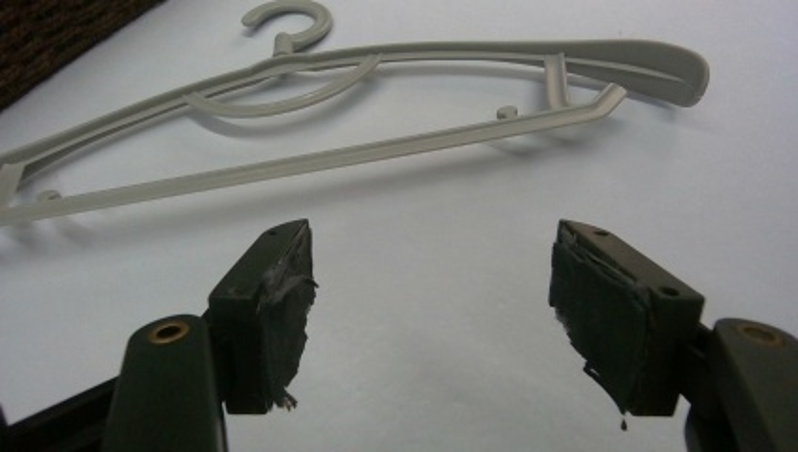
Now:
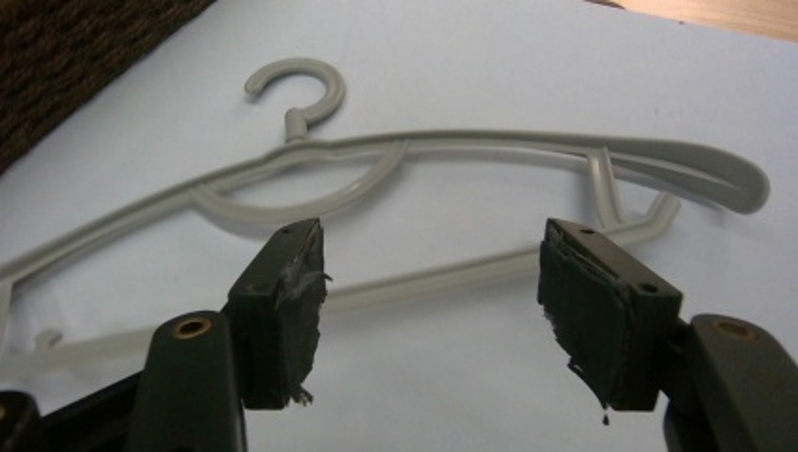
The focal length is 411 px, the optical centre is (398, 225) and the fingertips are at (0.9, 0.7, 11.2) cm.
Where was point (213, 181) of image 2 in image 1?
[205, 89]
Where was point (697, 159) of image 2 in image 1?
[644, 57]
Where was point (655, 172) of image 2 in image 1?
[607, 74]
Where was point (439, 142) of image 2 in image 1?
[410, 53]
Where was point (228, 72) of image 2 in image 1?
[230, 12]
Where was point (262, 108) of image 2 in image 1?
[258, 40]
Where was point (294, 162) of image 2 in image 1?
[279, 74]
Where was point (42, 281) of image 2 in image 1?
[51, 170]
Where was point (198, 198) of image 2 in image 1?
[191, 102]
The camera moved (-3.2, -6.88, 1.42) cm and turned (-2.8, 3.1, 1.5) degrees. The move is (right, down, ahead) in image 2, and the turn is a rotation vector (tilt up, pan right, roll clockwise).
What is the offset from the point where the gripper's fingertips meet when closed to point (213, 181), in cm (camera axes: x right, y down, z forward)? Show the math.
In image 1: (205, 89)
Lens distortion: small
With the camera's turn undone = (205, 89) rotated by (2.8, -3.1, -1.5) degrees = (169, 68)
Parallax in y = 68 - 181 = -113 px
Pixels from centre = 68 - 225 = -157 px
Depth = (focal length * move down - pixels from centre * move ahead) / parallax = (411 * (-6.88) - (-157) * 1.42) / (-113) = (-2827.68 - (-222.94)) / (-113) = -2604.74 / (-113) = 23.1 cm
Right of the camera = (x - centre x) * depth / focal length = (213 - 398) * 23.1 / 411 = -10.4 cm
Down from the camera = (y - centre y) * depth / focal length = (181 - 225) * 23.1 / 411 = -2.5 cm
From the fingertips = (right, down, depth) - fingertips = (-10.4, -2.5, 23.1) - (0.9, 0.7, 11.2) = (-11.3, -3.2, 11.9) cm
Between the fingers? no
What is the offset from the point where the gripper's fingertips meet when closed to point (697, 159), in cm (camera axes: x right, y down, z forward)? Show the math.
In image 1: (644, 57)
Lens distortion: small
With the camera's turn undone = (644, 57) rotated by (2.8, -3.1, -1.5) degrees = (615, 32)
Parallax in y = 32 - 159 = -127 px
Pixels from centre = 32 - 225 = -193 px
Depth = (focal length * move down - pixels from centre * move ahead) / parallax = (411 * (-6.88) - (-193) * 1.42) / (-127) = (-2827.68 - (-274.06)) / (-127) = -2553.62 / (-127) = 20.1 cm
Right of the camera ~ 14.8 cm
Down from the camera ~ -3.3 cm
From the fingertips = (right, down, depth) - fingertips = (14.8, -3.3, 20.1) - (0.9, 0.7, 11.2) = (13.9, -4.0, 8.9) cm
Between the fingers? no
